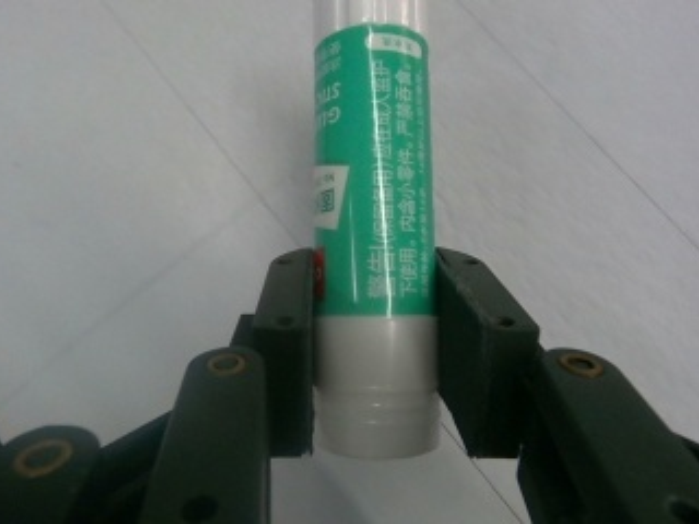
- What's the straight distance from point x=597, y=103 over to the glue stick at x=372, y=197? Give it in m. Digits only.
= 0.111
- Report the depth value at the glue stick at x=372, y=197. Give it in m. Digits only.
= 0.081
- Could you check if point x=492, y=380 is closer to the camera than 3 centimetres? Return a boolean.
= false
